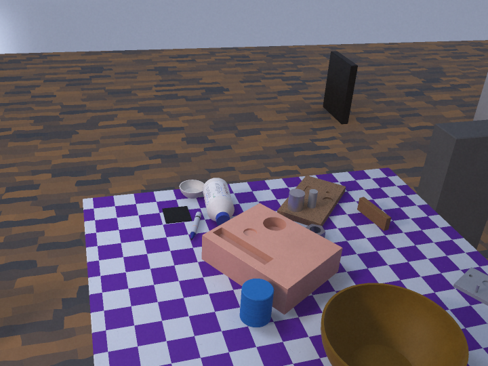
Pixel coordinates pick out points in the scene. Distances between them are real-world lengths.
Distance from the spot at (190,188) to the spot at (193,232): 0.188 metres
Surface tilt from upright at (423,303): 6°
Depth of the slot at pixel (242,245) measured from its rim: 0.016 metres
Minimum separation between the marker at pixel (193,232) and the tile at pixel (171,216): 0.006 metres
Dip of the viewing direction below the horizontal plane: 31°
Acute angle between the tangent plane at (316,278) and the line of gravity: 0°
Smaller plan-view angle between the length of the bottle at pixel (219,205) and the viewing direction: 12°
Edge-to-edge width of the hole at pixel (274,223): 0.048 metres
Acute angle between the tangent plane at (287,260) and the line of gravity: 90°
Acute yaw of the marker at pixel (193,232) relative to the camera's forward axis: 3°
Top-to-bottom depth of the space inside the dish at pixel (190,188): 0.018 metres
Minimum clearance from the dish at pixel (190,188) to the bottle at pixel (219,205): 0.005 metres
